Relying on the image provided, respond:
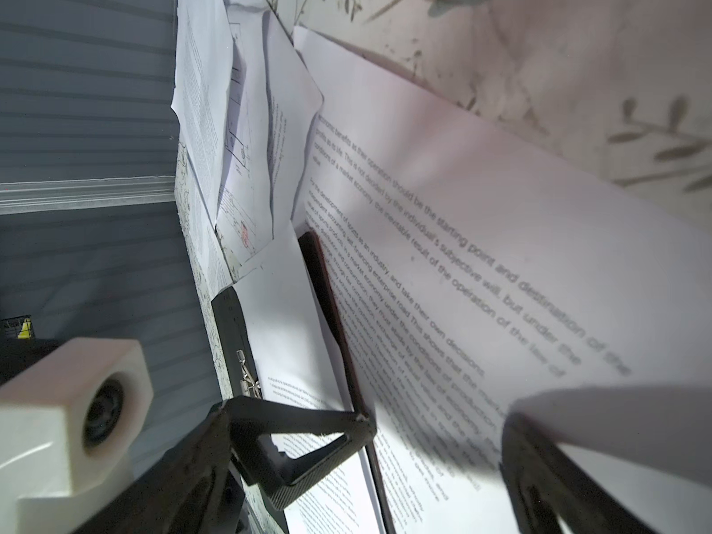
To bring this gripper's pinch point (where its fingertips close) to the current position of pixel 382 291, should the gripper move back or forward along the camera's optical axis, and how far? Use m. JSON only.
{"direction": "forward", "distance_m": 0.038}

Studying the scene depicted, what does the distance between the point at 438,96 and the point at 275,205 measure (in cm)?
15.2

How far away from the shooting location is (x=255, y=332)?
1.072 feet

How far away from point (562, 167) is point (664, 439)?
0.195 feet

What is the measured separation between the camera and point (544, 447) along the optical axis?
7.5 cm

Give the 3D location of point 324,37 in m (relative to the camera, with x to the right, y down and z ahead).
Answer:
(-0.014, -0.096, 0.132)

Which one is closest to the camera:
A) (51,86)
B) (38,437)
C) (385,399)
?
(38,437)

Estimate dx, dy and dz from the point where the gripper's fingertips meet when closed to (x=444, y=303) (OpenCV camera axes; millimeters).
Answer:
(29, -36, 11)

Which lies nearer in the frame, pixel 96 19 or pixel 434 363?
pixel 434 363

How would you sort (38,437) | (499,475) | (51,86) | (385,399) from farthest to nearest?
(51,86), (385,399), (499,475), (38,437)

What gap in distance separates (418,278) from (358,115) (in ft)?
0.22

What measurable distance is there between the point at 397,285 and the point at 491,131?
0.07 metres

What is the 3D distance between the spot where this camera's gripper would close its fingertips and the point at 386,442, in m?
0.07

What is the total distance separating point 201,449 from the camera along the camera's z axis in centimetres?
8.3

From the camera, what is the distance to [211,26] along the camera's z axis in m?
0.25

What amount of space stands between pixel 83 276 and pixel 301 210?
755mm

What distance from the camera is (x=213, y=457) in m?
0.09

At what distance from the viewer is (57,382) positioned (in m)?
0.08

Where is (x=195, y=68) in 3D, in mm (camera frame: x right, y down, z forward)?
(-169, -197, 320)

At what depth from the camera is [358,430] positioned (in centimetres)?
16.1

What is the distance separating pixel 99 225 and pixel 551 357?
90.7 centimetres

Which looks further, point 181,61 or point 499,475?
point 181,61

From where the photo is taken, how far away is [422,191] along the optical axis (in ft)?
0.34

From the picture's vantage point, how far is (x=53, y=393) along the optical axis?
0.08 m

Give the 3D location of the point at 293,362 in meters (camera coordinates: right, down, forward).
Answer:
(-0.051, 0.073, 0.250)

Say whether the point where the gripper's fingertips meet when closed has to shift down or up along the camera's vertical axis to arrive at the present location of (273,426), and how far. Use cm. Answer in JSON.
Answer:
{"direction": "down", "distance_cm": 2.9}

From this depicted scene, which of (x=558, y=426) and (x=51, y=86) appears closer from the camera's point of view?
(x=558, y=426)
